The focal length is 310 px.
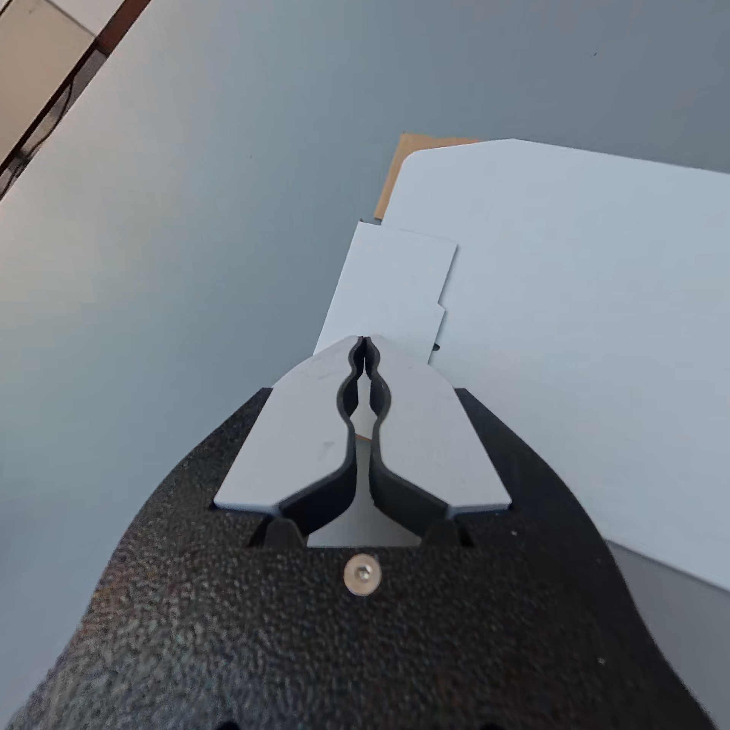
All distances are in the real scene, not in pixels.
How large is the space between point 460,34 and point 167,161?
0.578 feet

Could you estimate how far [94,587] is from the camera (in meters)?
0.17

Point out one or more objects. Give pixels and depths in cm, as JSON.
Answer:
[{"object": "grey table", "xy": [197, 197], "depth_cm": 17.8}, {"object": "flat white cardboard box", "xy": [573, 316], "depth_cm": 13.5}]

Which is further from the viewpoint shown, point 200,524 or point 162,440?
point 162,440

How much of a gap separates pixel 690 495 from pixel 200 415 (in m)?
0.22

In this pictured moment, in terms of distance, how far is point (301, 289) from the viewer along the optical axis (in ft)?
0.53

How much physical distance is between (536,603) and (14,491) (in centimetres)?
27.3

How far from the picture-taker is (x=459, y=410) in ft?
0.28

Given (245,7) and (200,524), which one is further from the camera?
(245,7)

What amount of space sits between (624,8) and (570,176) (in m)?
0.08

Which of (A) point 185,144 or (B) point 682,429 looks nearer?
(B) point 682,429

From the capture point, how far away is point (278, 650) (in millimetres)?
41

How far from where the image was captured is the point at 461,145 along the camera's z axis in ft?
0.50

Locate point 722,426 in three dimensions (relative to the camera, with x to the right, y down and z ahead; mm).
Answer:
(141, 24, 121)

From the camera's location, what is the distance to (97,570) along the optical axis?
0.545 ft

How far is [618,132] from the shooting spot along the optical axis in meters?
0.14

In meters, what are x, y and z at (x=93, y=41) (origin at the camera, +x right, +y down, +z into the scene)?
(-0.181, -0.216, 0.204)

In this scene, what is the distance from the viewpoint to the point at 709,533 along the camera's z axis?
0.387 feet
